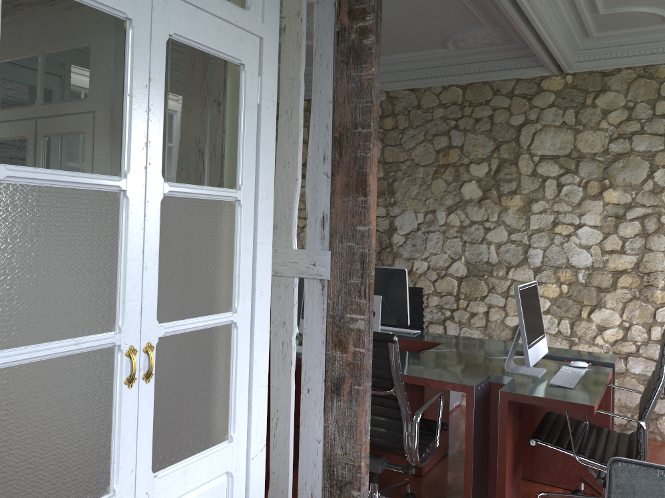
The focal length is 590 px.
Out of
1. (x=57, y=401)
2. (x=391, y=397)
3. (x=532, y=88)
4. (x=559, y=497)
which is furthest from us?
(x=532, y=88)

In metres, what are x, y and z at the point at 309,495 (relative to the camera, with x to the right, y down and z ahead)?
(-0.10, 1.03, 2.51)

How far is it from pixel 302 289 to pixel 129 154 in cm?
261

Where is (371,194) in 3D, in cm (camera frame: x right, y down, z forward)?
(15, -22, 235)

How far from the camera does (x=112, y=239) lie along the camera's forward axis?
1.63 m

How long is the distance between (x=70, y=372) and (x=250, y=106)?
1070 millimetres

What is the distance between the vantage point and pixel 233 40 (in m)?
2.00

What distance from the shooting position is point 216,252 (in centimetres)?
200

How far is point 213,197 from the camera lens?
1.97 m

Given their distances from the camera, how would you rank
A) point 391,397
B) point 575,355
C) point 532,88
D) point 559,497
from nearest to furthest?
point 391,397 → point 559,497 → point 575,355 → point 532,88

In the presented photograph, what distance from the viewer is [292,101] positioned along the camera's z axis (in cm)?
252

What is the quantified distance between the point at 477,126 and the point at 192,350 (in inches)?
148

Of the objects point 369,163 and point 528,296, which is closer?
point 369,163

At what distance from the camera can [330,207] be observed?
8.02 ft

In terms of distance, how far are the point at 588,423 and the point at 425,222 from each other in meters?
2.38

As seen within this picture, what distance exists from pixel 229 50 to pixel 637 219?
362cm

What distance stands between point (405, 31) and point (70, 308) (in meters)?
3.61

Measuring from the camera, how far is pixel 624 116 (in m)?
4.45

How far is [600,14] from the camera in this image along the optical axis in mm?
3951

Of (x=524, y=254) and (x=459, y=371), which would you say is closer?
(x=459, y=371)

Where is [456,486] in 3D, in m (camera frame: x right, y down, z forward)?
(0.72, 1.39, 3.52)

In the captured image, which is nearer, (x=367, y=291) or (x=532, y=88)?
(x=367, y=291)

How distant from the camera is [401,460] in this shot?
369 cm
